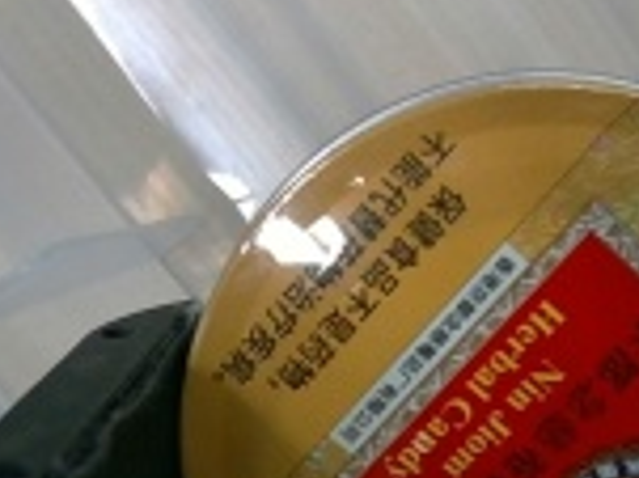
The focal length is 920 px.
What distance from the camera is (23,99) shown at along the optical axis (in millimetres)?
215

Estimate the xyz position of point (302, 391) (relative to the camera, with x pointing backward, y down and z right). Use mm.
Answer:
(-83, 14, -1)

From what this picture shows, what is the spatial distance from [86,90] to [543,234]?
0.510ft

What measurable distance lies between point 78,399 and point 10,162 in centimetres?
14.8

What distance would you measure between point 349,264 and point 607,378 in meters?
0.025

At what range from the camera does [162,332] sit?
0.093 m

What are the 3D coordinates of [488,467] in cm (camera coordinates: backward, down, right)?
(-8.0, 2.0, 1.5)

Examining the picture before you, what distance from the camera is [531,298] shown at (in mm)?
78

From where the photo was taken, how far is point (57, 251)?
0.217m

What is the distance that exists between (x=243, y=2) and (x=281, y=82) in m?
0.019

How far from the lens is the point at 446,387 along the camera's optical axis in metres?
0.080

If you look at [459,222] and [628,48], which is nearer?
[459,222]

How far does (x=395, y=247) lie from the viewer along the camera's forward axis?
0.263 feet

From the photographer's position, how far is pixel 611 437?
78 mm

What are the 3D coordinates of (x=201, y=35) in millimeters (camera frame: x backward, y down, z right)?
(-210, -44, -25)

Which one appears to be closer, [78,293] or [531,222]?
[531,222]

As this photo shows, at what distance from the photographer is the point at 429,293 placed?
80mm

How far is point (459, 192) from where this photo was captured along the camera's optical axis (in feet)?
0.258

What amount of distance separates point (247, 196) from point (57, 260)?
4.5cm

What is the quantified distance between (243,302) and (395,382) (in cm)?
1.5

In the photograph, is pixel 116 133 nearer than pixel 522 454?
No
